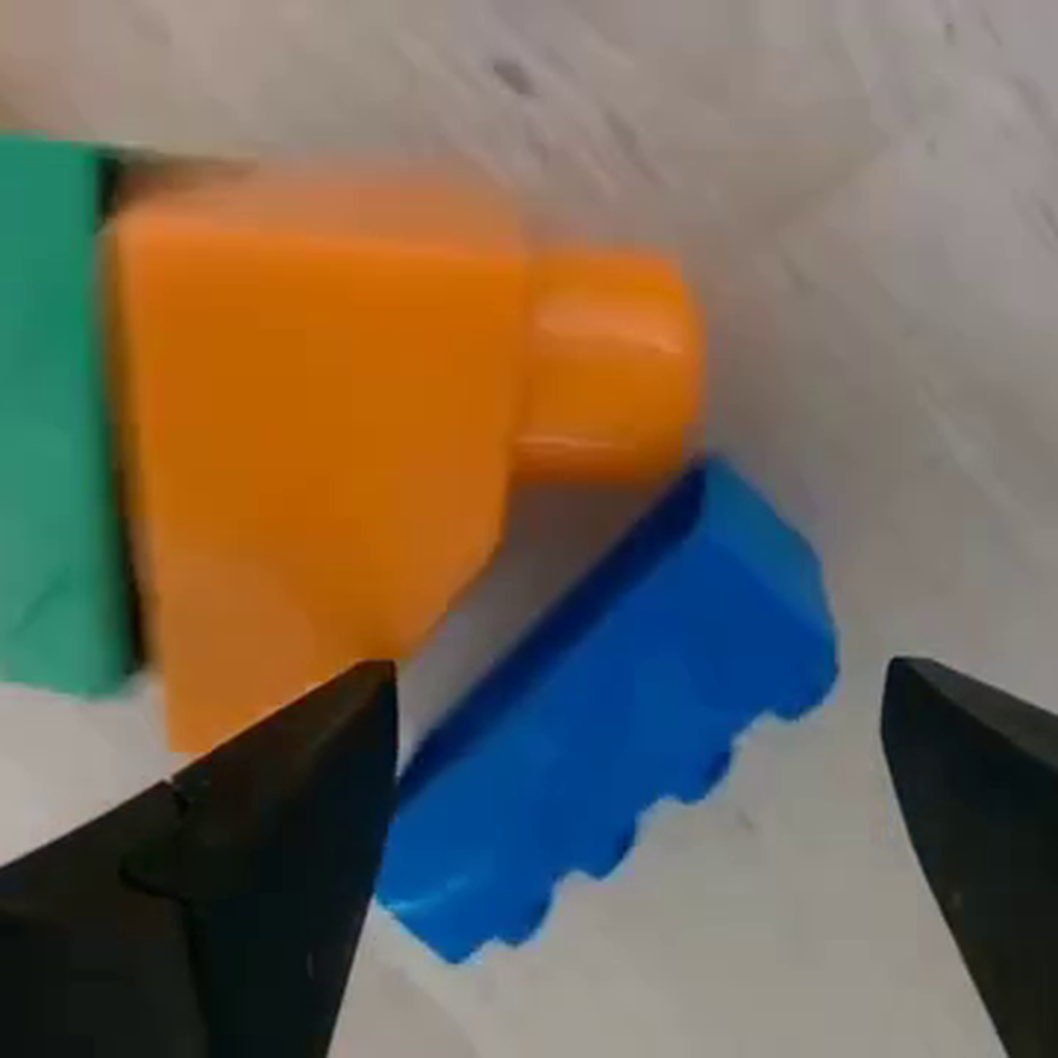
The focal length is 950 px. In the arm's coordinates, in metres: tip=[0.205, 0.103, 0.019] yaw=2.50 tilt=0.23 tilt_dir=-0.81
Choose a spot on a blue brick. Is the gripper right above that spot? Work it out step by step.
Blue brick: at (612, 706)
Where the gripper would land: (640, 675)
Gap right in the picture ≈ -0.003 m
Gap up in the picture ≈ -0.005 m
Picture right, in the arm's axes = (cos(yaw), sin(yaw)) = (cos(2.50), sin(2.50)) = (-0.801, 0.598)
Picture up, in the arm's axes = (-sin(yaw), cos(yaw)) = (-0.598, -0.801)
Move = gap right × picture right + gap up × picture up = -0.003 × (-0.801, 0.598) + (-0.005) × (-0.598, -0.801) = (0.005, 0.002) m
Goal = tip + move = (0.205, 0.103) + (0.005, 0.002) = (0.210, 0.105) m
Distance to move = √(0.005² + 0.002²) = 0.005 m
Lined up (within 0.02 m)? 0.005 < 0.02, so yes
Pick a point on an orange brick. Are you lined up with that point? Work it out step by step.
Orange brick: at (321, 427)
Where the gripper would land: (640, 675)
Gap right in the picture ≈ -0.034 m
Gap up in the picture ≈ 0.031 m
Picture right, in the arm's axes = (cos(yaw), sin(yaw)) = (cos(2.50), sin(2.50)) = (-0.801, 0.598)
Picture up, in the arm's axes = (-sin(yaw), cos(yaw)) = (-0.598, -0.801)
Move = gap right × picture right + gap up × picture up = -0.034 × (-0.801, 0.598) + 0.031 × (-0.598, -0.801) = (0.009, -0.045) m
Goal = tip + move = (0.205, 0.103) + (0.009, -0.045) = (0.214, 0.058) m
Distance to move = √(0.009² + (-0.045)²) = 0.046 m
Lined up (within 0.02 m)? 0.046 ≥ 0.02, so no
